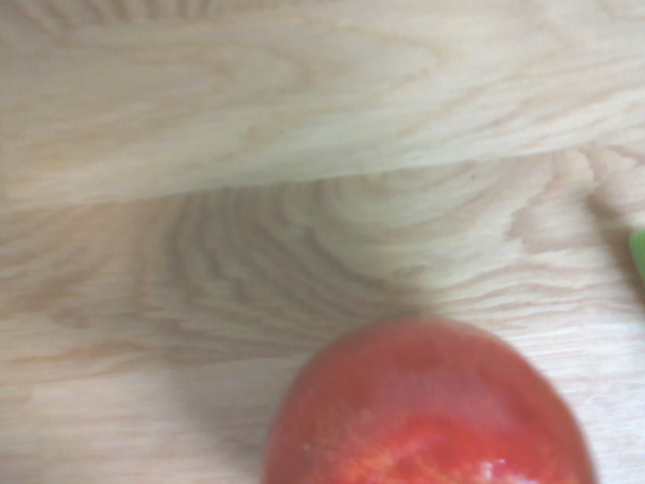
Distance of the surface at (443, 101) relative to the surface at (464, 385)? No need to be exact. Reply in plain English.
Straight-line distance, the surface at (464, 385) to the surface at (443, 101): 4 in.
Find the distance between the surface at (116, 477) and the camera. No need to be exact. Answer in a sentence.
From where the picture was taken, the surface at (116, 477) is about 8 in away.
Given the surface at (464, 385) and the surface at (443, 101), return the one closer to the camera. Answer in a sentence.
Comparing the surface at (464, 385) and the surface at (443, 101), the smaller distance from the camera belongs to the surface at (464, 385).
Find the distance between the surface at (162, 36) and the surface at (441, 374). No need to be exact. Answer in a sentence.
The estimated distance from the surface at (441, 374) to the surface at (162, 36) is 5 in.
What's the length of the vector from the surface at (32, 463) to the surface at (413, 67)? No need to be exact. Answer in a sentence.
The surface at (32, 463) and the surface at (413, 67) are 6 in apart.
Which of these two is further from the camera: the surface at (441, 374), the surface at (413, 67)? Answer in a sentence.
Between the surface at (441, 374) and the surface at (413, 67), the object deeper in the scene is the surface at (413, 67).
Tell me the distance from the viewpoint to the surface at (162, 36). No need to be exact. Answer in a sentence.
The surface at (162, 36) lies at roughly 8 in from the camera.
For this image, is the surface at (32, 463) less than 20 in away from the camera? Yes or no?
Yes
